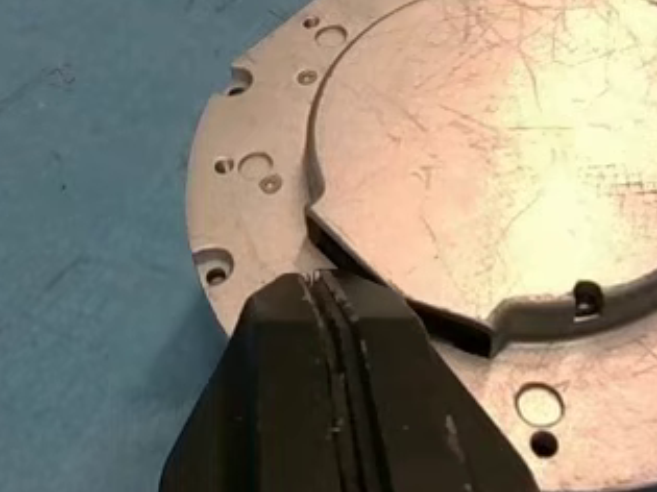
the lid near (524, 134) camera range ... 4.7 in.
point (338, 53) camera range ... 5.6 in.
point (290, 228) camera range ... 4.8 in.
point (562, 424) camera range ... 4.0 in.
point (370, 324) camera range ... 3.6 in.
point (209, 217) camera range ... 4.9 in.
